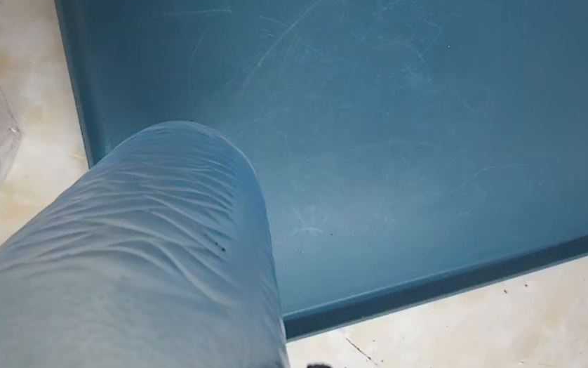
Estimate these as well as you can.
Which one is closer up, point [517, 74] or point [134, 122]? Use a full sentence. Comparing how far point [517, 74] and point [134, 122] are from the camera, the nearer is point [134, 122].
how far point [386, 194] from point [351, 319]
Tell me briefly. The distance of point [386, 194] from point [351, 319] is about 7.8 centimetres.
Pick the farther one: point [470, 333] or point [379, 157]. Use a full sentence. Of point [470, 333] and point [379, 157], the more distant from the viewpoint is point [470, 333].
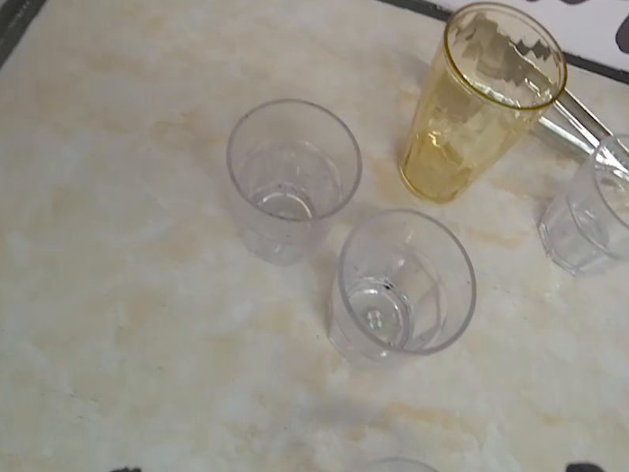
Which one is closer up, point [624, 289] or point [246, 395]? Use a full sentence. Comparing how far point [624, 289] and point [246, 395] are from the camera, the nearer is point [246, 395].
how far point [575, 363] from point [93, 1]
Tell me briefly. The distance of point [575, 363] from point [93, 1] is about 48.1 centimetres.
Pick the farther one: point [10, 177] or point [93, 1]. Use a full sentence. Of point [10, 177] and point [93, 1], the more distant from the viewpoint is point [93, 1].
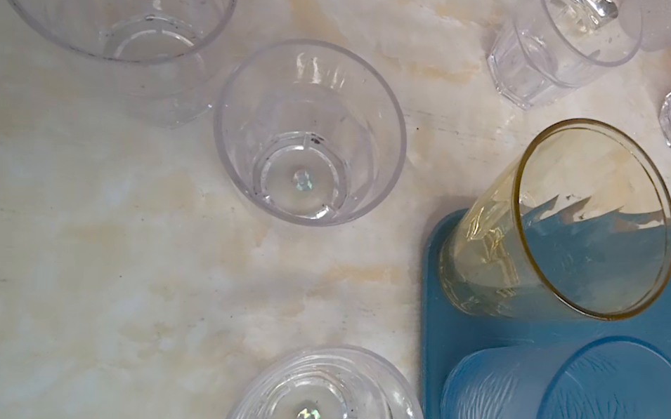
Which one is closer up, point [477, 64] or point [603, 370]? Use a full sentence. Comparing how far point [477, 64] and point [603, 370] are from the camera, the nearer is point [603, 370].
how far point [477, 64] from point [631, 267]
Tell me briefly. The distance of point [477, 64] from point [631, 267] is about 20.5 centimetres.
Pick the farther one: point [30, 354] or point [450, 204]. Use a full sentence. Of point [30, 354] and point [450, 204], the more distant from the viewpoint is point [450, 204].
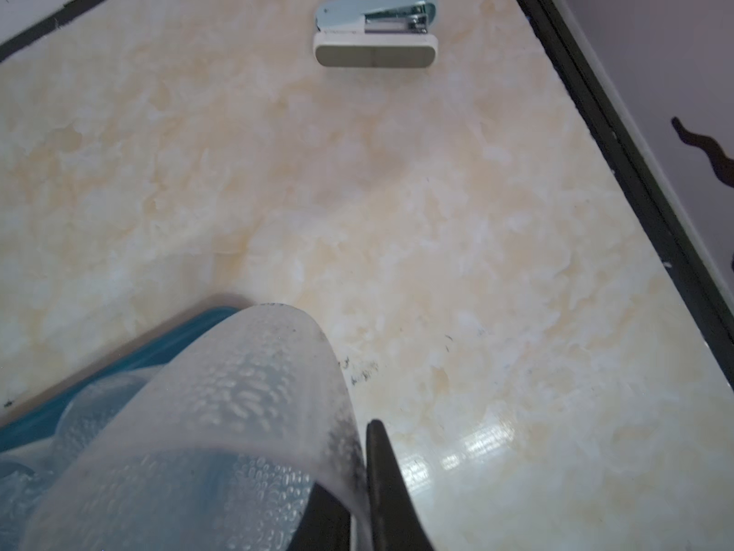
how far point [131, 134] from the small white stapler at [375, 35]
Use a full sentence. The distance of point [131, 134] from the small white stapler at [375, 35] is about 24.3 centimetres.
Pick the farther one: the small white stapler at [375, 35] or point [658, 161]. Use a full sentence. Of the small white stapler at [375, 35] and point [658, 161], the more distant from the viewpoint is point [658, 161].
